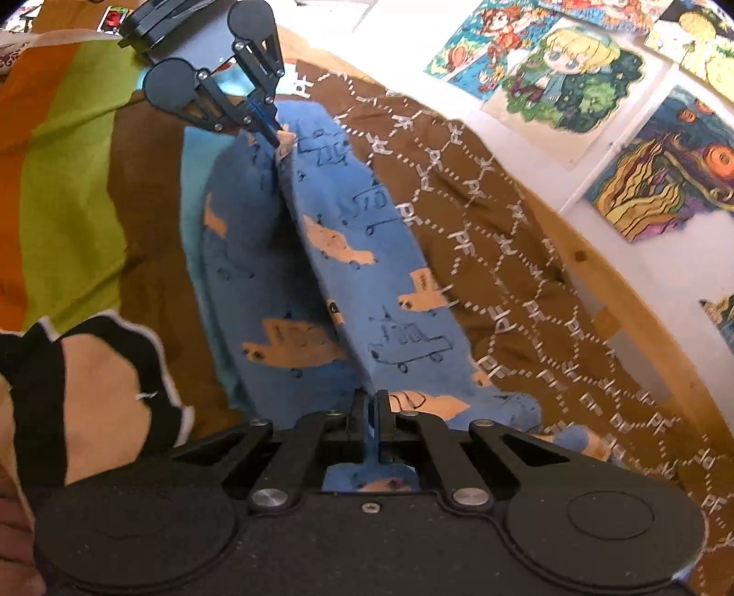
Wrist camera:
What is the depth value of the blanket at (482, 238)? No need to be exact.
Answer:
The depth is 426 millimetres.
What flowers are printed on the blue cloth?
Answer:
It has vehicles, not flowers.
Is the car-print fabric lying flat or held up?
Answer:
Part of it is held up in a gripper, hanging in folds.
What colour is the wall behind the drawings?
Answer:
White
